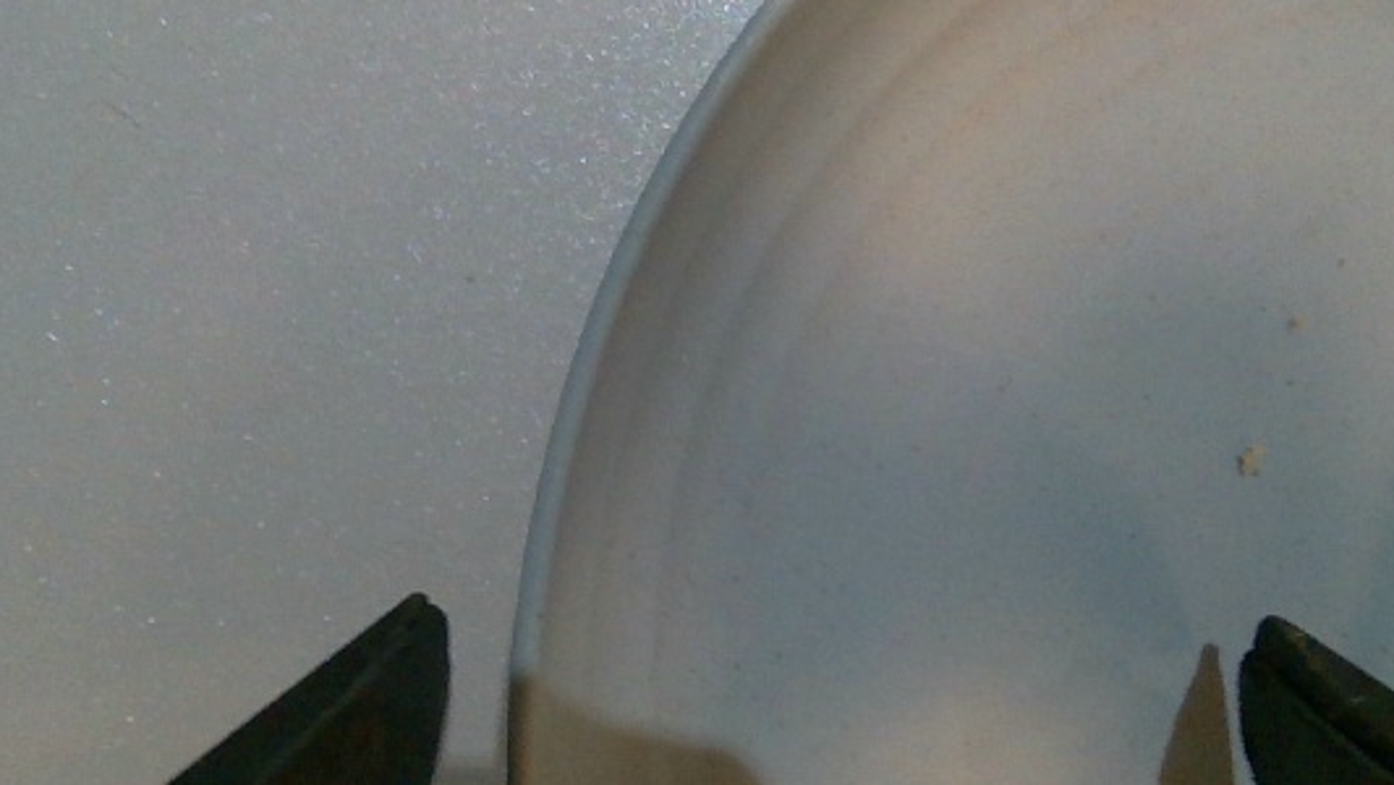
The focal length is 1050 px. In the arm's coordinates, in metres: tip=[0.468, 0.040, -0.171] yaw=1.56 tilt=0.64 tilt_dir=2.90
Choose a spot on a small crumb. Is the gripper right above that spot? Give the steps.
Small crumb: pixel (1246, 461)
Where the gripper would land: (829, 646)
Gap right in the image ≈ 0.043 m
Gap up in the image ≈ 0.019 m
Image right, in the arm's axes = (cos(yaw), sin(yaw)) = (cos(1.56), sin(1.56)) = (0.011, 1.000)
Image up, in the arm's axes = (-sin(yaw), cos(yaw)) = (-1.000, 0.011)
Move = gap right * image right + gap up * image up = 0.043 * (0.011, 1.000) + 0.019 * (-1.000, 0.011) = (-0.019, 0.043) m
Goal = tip + move = (0.468, 0.040) + (-0.019, 0.043) = (0.449, 0.083) m
Length of the move = sqrt((-0.019)^2 + 0.043^2) = 0.047 m
Lined up (within 0.02 m)? 0.047 >= 0.02, so no
